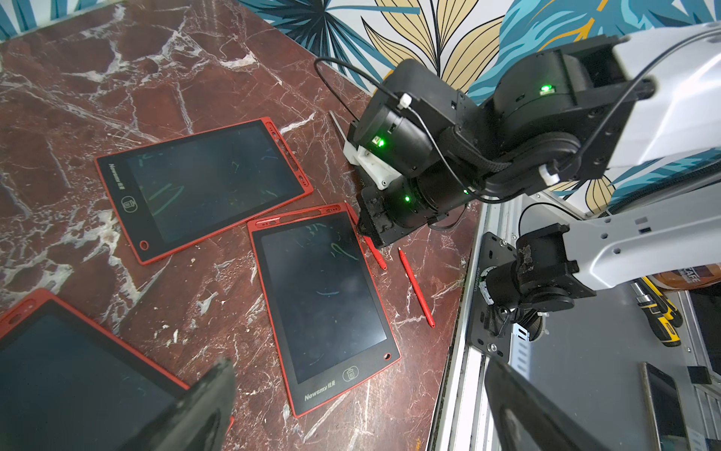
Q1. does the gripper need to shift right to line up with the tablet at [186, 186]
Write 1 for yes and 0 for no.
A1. 0

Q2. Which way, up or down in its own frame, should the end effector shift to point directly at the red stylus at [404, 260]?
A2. It's down.

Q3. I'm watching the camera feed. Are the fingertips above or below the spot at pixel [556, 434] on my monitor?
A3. In the picture, the fingertips are above the spot at pixel [556, 434].

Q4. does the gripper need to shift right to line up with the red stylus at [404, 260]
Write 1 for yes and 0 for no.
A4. 1

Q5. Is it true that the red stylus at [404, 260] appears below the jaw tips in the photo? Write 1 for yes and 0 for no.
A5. 0.

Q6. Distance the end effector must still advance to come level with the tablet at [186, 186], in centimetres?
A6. 25 centimetres or so.

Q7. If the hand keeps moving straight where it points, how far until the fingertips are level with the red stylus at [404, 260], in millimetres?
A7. The red stylus at [404, 260]: 265 millimetres.

